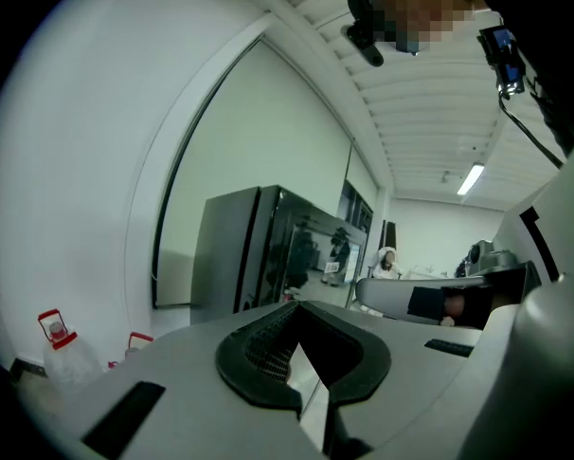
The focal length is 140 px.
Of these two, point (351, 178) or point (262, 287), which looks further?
point (351, 178)

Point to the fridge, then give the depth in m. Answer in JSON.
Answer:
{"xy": [258, 251], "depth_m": 0.175}

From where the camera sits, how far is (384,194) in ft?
10.213

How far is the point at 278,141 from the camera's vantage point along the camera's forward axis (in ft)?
3.454

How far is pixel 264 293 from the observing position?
17.1 centimetres

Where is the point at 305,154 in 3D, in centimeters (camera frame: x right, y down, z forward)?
(17.5, -74.3, 129.4)

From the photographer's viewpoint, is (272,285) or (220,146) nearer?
(272,285)

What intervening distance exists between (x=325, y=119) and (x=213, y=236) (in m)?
1.866

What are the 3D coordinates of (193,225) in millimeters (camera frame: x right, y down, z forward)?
(-519, -27, 721)

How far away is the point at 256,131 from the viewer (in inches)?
35.34

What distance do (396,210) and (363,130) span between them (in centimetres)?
272.1

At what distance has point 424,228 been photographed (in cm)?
285.6

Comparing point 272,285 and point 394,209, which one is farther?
point 394,209

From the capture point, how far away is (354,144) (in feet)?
6.677

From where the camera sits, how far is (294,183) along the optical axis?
1251 mm

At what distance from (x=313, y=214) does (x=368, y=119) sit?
2543mm

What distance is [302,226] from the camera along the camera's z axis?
21.1cm

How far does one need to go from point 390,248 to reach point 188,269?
319.0cm
